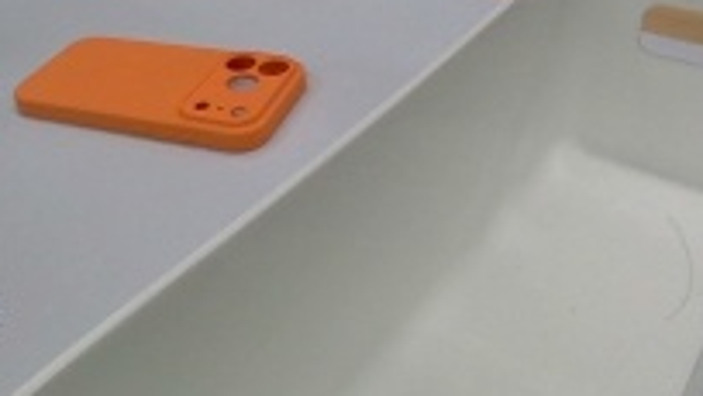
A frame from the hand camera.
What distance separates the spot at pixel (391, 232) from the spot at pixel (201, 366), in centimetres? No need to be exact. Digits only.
8

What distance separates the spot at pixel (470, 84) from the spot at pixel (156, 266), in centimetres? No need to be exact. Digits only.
14

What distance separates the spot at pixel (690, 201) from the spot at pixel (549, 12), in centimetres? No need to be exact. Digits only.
10

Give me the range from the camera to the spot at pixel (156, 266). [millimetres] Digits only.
295

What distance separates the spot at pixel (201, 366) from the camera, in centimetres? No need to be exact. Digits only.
17

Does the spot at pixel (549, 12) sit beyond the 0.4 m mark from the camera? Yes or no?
No.

